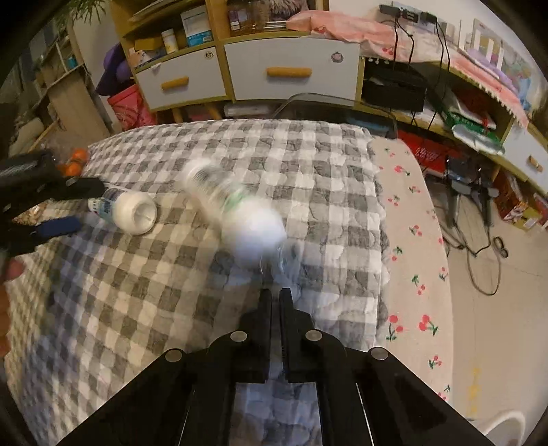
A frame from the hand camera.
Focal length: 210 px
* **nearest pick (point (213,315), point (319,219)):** point (213,315)
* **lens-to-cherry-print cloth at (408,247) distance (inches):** 5.5
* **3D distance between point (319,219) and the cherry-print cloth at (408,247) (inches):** 2.9
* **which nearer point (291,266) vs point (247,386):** point (247,386)
